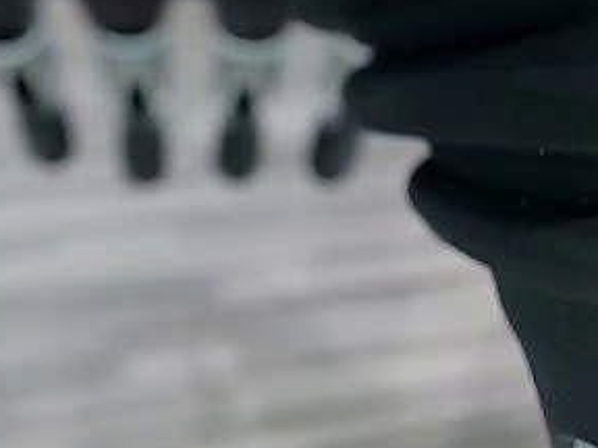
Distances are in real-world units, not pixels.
Q1. How far is pixel [466, 44] located from pixel [61, 397]?
A1. 53.4 cm

Q2. Roughly how far is pixel [515, 92] from pixel [343, 395] in the actual scene?
A2. 57.6 cm

Q3. Looking at this photo, what's the depth of pixel [389, 173]?
A3. 73.0 cm

Q4. the depth at pixel [594, 175]?
A4. 7.7 cm

